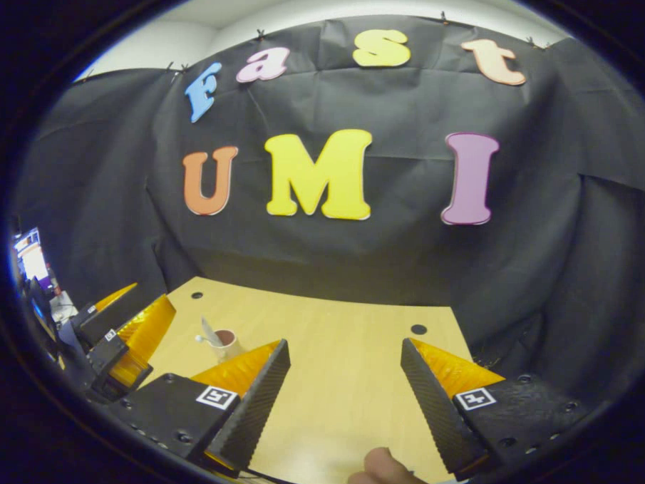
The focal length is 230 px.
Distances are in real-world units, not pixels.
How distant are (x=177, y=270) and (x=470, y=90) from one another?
4.877 ft

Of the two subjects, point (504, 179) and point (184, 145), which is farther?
point (184, 145)

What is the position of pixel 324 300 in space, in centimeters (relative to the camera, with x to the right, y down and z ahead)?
(0.5, 25.8, 86.1)

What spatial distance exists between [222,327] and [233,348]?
0.23 metres

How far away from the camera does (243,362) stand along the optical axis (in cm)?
11.3

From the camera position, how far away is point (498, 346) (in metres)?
0.64

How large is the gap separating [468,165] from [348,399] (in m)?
0.75

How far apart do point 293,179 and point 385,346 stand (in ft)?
2.16

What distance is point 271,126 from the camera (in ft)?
2.26

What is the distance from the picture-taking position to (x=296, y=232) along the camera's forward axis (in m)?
0.77

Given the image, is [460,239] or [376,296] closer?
[460,239]

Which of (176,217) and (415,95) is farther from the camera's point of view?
(176,217)

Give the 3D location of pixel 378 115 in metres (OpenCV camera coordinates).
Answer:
(0.154, -0.434, 0.573)

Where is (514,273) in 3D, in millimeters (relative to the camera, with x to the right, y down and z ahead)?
(650, 123, 567)

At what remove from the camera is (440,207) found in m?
0.58

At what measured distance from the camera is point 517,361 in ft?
1.69

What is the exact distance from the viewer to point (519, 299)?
0.57 meters

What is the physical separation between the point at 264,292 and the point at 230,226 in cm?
33.7

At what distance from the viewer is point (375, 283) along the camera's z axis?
765 mm

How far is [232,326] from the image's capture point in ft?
2.25

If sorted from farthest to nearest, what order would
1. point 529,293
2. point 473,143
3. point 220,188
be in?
point 220,188 → point 529,293 → point 473,143

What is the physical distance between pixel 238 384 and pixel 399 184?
2.108ft

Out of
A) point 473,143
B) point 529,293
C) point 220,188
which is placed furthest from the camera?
point 220,188
